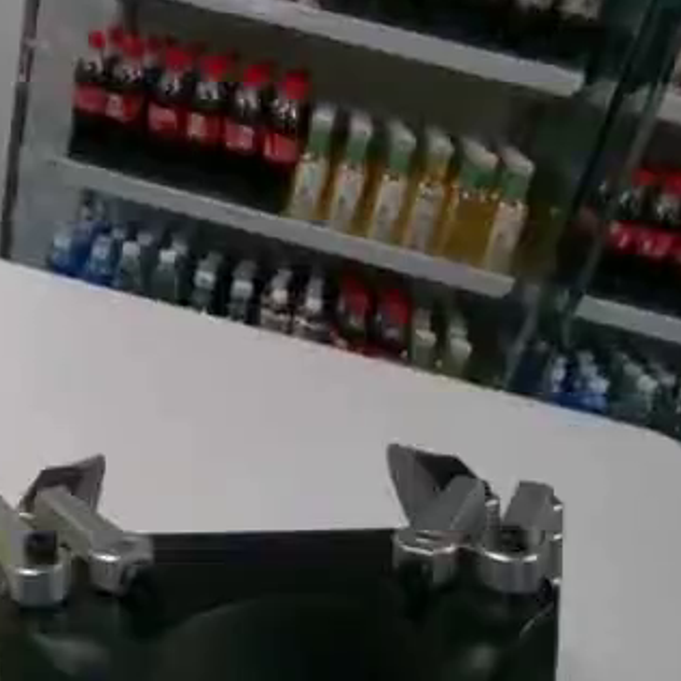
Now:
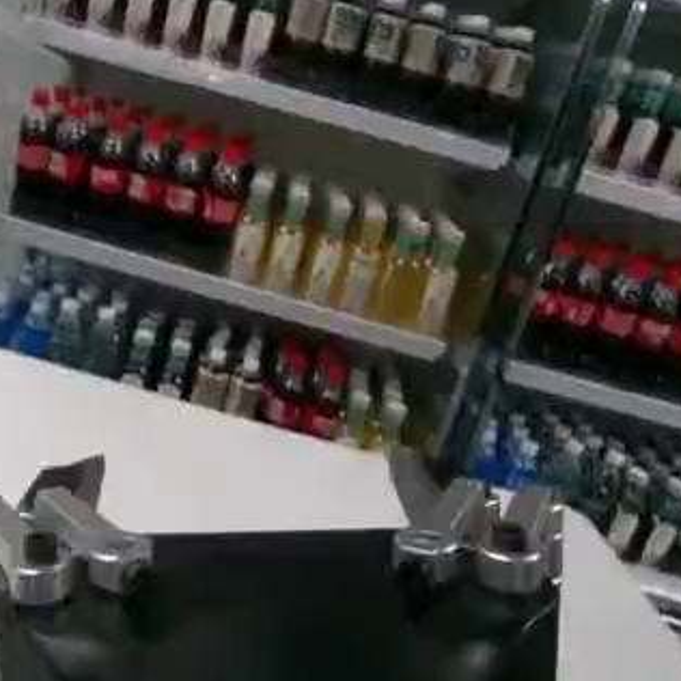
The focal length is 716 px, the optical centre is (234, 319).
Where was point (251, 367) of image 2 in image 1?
[312, 307]
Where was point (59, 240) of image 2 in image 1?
[117, 183]
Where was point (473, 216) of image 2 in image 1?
[543, 147]
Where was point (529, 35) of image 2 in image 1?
out of view
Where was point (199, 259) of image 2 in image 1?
[259, 199]
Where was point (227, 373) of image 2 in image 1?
[289, 314]
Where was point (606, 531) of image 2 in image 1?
hidden
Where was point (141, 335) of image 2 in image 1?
[201, 276]
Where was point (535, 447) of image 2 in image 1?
[604, 384]
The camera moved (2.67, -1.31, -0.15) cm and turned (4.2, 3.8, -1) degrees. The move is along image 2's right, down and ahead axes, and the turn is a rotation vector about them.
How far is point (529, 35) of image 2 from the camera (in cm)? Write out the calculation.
Same point in image 1: out of view, so can't triangulate
Depth ≈ 121.2 cm
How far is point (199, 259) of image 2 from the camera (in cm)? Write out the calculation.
Same point in image 1: (259, 199)
Lens distortion: small
Corrected for the turn = (259, 199) rotated by (-4.2, -3.8, 1) degrees = (213, 252)
Parallax in x = 213 − 199 = 14 px
Pixels from centre = 213 − 234 = -21 px
Depth = (focal length × move right − pixels from centre × move ahead) / parallax = (716 × 2.67 − (-21) × (-0.15)) / 14 = (1911.72 − 3.15) / 14 = 1908.57 / 14 = 136.3 cm
